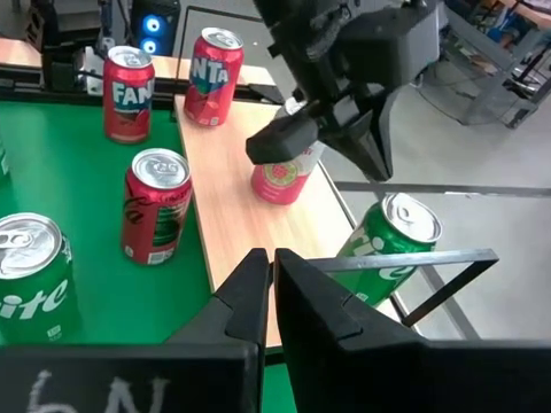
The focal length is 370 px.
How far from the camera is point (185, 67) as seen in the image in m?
0.70

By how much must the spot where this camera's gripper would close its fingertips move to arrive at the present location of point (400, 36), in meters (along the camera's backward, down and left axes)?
(-0.117, -0.119, -0.073)

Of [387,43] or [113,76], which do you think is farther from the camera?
[113,76]

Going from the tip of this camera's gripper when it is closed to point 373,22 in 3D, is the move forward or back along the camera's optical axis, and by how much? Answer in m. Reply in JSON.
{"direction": "forward", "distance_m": 0.141}

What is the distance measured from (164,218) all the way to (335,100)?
18.6cm

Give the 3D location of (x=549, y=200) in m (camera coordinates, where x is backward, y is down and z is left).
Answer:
(-2.619, -0.042, -1.802)

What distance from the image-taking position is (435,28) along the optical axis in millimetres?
241

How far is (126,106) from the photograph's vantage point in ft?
1.54

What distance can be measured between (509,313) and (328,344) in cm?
203.2

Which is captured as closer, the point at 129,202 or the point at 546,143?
the point at 129,202

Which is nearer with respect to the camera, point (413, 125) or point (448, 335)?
point (448, 335)

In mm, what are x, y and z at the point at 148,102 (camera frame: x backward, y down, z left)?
(-487, -139, 170)

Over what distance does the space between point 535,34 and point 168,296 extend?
3173 millimetres

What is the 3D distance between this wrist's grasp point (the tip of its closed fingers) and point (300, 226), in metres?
0.35

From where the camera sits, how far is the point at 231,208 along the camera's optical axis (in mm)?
441

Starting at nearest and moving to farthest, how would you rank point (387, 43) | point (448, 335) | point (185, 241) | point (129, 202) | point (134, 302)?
1. point (387, 43)
2. point (129, 202)
3. point (134, 302)
4. point (185, 241)
5. point (448, 335)

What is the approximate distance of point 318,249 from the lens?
441mm

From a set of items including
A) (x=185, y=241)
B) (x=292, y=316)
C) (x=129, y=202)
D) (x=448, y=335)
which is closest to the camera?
(x=292, y=316)

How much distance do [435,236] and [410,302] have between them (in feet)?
4.61

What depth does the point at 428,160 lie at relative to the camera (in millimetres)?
2503

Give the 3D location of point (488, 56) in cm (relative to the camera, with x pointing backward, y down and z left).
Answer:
(-287.8, -110.8, -156.6)

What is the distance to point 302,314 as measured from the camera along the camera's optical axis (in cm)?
7.9

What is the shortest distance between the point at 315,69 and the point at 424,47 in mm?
72

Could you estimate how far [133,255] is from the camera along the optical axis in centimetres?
38.9

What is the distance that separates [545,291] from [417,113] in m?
1.54

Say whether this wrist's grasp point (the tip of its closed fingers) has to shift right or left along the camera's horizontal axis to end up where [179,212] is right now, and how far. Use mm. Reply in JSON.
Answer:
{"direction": "left", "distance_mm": 94}

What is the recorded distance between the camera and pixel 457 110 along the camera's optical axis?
317.8cm
